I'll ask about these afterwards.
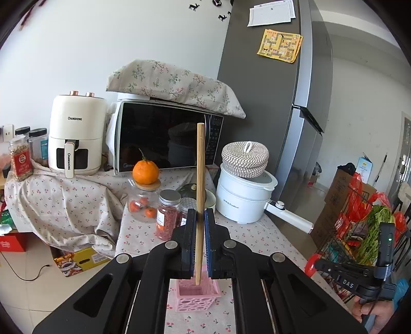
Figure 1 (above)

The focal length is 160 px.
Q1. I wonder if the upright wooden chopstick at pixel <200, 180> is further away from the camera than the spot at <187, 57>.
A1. no

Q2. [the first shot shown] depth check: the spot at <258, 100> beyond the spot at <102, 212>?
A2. yes

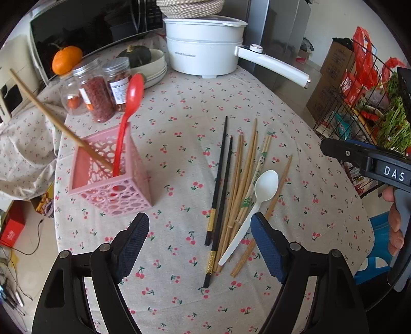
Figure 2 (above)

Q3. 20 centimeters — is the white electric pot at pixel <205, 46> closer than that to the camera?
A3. no

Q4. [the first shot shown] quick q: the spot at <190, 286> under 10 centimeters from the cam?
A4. no

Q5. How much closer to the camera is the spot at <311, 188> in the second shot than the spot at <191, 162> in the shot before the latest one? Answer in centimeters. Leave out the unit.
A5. 47.1

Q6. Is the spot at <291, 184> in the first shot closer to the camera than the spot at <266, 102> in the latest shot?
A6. no

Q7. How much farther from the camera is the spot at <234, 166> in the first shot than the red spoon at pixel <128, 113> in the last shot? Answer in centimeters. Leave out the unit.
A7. 35.5

